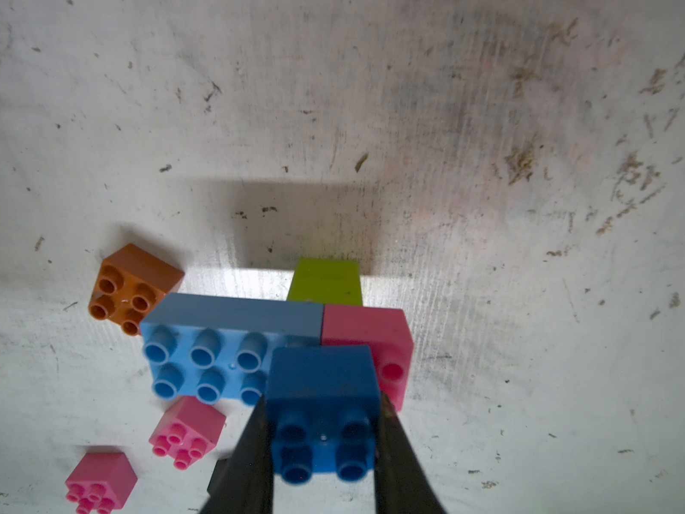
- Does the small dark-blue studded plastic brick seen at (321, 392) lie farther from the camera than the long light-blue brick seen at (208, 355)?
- No.
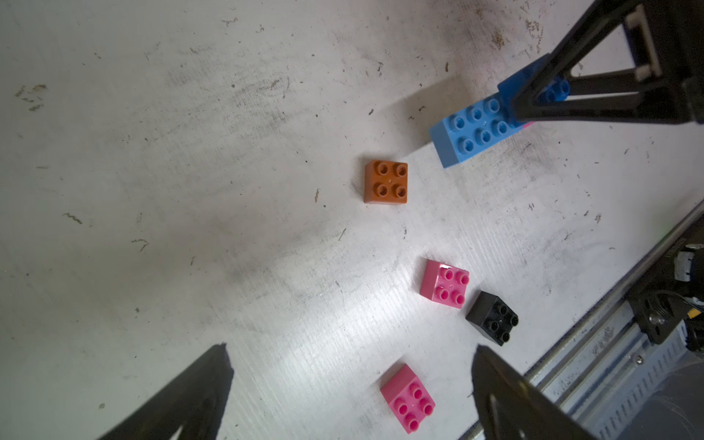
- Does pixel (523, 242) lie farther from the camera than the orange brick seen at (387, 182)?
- Yes.
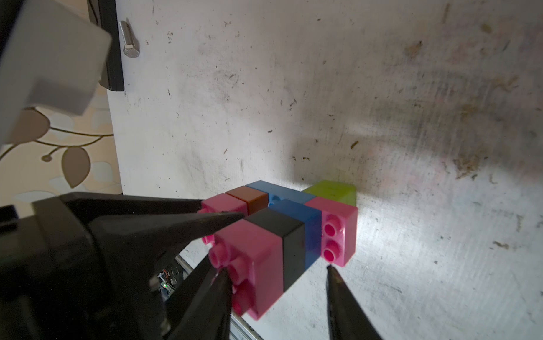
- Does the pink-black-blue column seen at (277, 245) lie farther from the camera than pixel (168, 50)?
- No.
